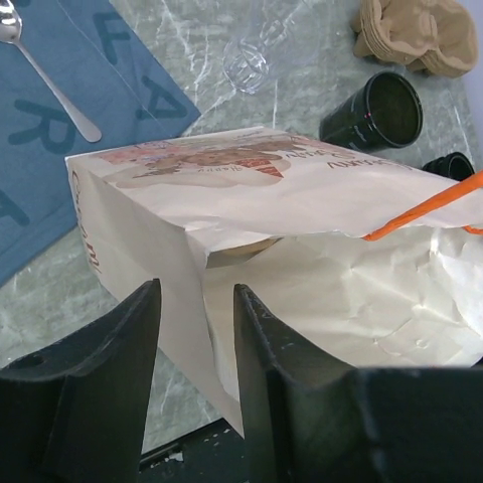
Tapping the bag at x=413, y=291 on its left edge sends it which way, toward the centre or away from the centre of the image? away from the centre
If you swept your gaze across the photo from one side edge to the other, which edge, left or right, should you start from to reach the bag at x=413, y=291 as late as possible? left
